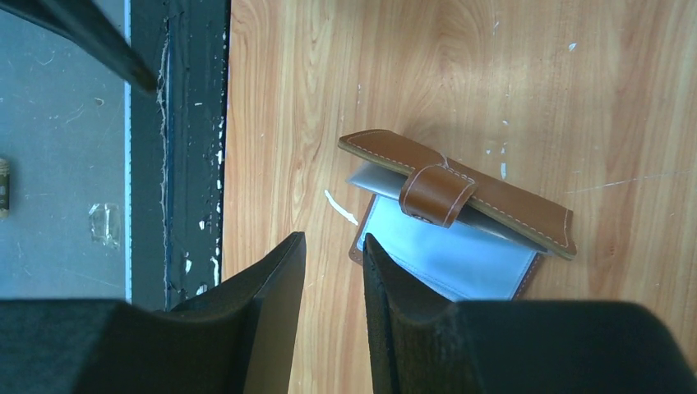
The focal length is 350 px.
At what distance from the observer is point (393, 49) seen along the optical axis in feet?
0.729

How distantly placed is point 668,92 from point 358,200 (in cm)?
16.9

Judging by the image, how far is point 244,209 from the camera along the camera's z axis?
28.7 cm

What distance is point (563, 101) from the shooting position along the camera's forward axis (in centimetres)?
18.3

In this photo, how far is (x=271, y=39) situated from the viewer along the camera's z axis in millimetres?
263

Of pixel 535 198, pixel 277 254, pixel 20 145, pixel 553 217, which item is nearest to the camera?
pixel 277 254

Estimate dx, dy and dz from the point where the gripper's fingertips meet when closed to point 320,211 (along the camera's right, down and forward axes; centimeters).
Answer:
(-1.2, -0.8, 10.6)

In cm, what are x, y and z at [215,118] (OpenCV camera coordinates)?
(-10.8, -6.4, 29.4)

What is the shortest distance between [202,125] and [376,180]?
20.2cm

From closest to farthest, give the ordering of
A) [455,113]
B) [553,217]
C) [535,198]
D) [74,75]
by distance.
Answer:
1. [553,217]
2. [535,198]
3. [455,113]
4. [74,75]

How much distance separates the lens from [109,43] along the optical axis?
81mm

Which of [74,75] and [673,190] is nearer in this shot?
[673,190]

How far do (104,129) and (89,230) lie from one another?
0.116 meters

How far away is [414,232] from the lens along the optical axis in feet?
0.712

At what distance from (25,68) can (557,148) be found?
1.866 ft

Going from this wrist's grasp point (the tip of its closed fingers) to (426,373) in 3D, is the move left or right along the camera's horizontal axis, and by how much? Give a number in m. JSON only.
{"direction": "right", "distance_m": 0.017}

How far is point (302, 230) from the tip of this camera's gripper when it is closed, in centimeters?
11.7

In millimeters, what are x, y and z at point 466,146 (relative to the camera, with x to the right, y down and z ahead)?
(71, -28, 206)

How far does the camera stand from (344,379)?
10.08 inches

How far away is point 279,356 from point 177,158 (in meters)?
0.271

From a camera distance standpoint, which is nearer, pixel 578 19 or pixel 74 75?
pixel 578 19

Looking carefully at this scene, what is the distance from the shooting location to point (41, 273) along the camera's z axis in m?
0.445

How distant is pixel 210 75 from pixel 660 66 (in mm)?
294

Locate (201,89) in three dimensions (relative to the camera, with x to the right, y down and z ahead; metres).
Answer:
(-0.122, -0.089, 0.299)

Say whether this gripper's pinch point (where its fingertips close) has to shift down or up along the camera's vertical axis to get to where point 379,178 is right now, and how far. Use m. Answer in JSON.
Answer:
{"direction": "up", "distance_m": 0.027}

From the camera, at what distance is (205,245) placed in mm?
312

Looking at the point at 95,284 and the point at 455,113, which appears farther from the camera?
the point at 95,284
